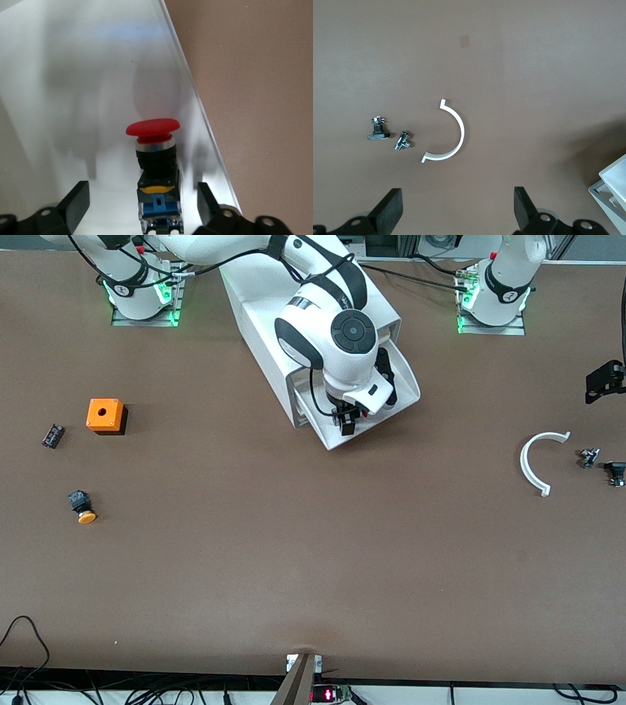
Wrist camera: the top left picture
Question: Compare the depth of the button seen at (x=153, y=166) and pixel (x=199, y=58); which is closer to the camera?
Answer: the button seen at (x=153, y=166)

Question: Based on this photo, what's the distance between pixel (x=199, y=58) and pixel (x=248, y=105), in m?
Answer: around 0.100 meters

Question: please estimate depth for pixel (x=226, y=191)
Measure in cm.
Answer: around 15.4 centimeters

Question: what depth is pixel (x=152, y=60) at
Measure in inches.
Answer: around 5.9 inches

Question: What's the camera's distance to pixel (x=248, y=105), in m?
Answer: around 0.282 meters

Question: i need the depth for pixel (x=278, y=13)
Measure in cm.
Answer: around 26.1 centimeters

